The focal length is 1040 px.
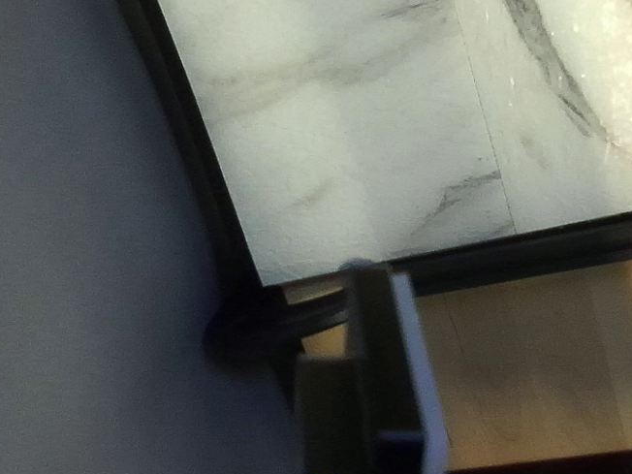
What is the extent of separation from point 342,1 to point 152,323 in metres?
0.20

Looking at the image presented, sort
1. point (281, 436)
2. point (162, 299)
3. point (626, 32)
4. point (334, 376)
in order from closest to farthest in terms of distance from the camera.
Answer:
point (334, 376) → point (626, 32) → point (162, 299) → point (281, 436)

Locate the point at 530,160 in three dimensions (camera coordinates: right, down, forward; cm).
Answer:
(11.5, -4.1, 57.8)

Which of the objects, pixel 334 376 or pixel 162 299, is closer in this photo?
pixel 334 376

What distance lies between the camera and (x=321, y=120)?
1.950ft

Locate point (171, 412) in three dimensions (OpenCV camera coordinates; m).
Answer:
(-0.081, 0.098, 0.577)

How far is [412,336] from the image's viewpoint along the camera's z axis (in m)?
0.13

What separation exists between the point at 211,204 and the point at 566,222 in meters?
0.20

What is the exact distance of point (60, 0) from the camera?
55.5 cm

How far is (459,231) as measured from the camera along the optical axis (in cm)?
60.4

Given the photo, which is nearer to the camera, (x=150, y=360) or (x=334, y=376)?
(x=334, y=376)

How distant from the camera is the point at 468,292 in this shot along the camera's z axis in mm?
629

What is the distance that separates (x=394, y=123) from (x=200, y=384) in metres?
0.19

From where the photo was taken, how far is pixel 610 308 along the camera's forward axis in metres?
0.61

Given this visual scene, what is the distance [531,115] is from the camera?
568 millimetres

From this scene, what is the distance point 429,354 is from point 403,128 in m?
0.15

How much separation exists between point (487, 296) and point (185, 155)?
0.20m

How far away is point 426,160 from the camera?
0.59 meters

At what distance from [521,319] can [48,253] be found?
28.6cm

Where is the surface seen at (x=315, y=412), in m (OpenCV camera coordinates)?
(0.000, 0.021, 0.123)

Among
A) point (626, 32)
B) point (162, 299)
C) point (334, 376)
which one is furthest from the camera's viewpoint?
point (162, 299)

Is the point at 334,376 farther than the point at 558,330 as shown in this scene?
No

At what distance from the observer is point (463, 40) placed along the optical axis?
558 mm
